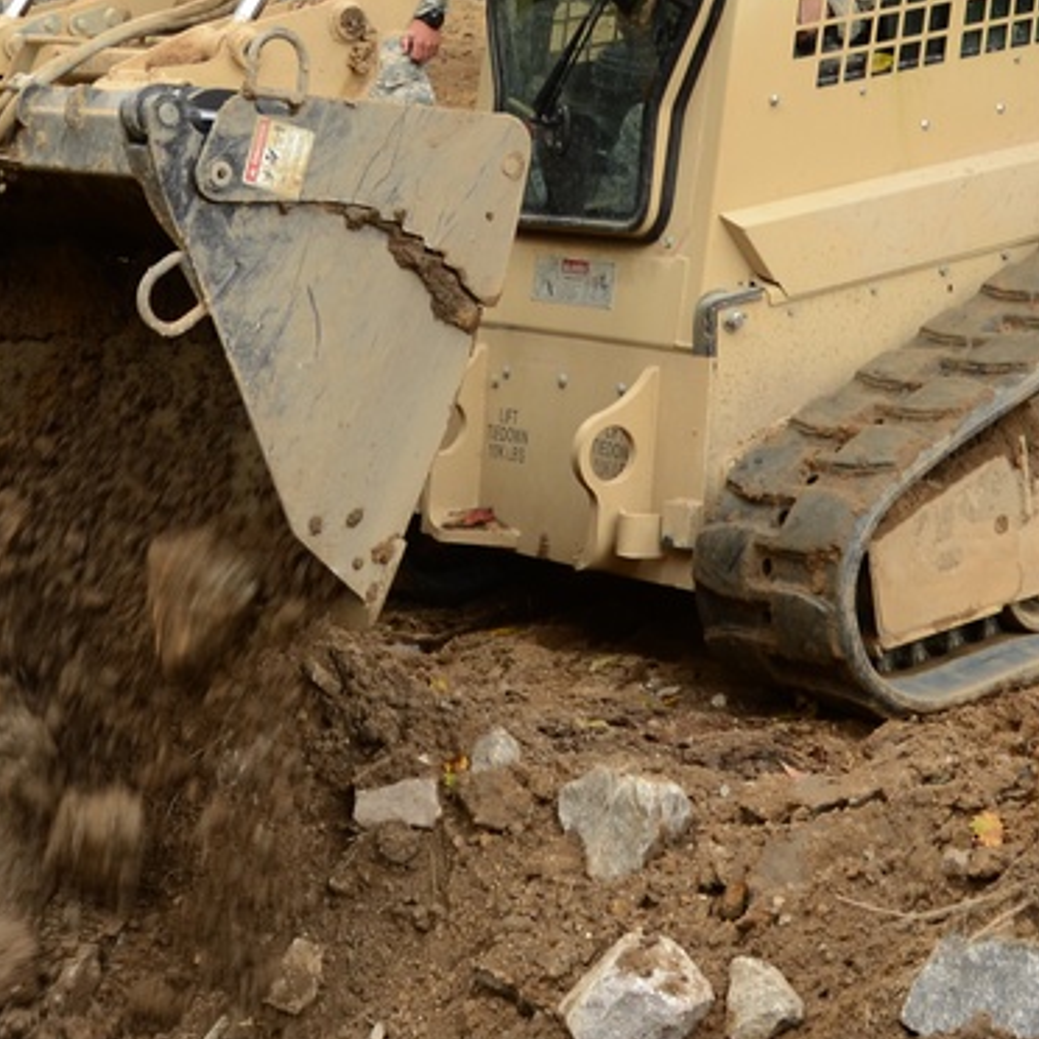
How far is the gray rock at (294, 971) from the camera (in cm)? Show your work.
Opposite edges: (311, 939), (282, 1014)
Actual span ≈ 13.7 cm
Span in pixels = √((311 - 282)² + (1014 - 939)²) = 80 px
Focal length ≈ 3010 px
Distance from the camera = focal length · actual span / span in pixels = 3010 · 13.7 / 80 = 515.5 cm
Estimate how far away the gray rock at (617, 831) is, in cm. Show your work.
Opposite edges: (584, 863), (690, 801)
Actual span ≈ 21.5 cm
Span in pixels = √((690 - 584)² + (863 - 801)²) = 123 px
Distance from the camera = focal length · actual span / span in pixels = 3010 · 21.5 / 123 = 526.1 cm
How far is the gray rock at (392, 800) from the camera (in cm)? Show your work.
Opposite edges: (353, 803), (441, 803)
Actual span ≈ 15.9 cm
Span in pixels = 441 - 353 = 88 px
Distance from the camera = focal length · actual span / span in pixels = 3010 · 15.9 / 88 = 543.9 cm
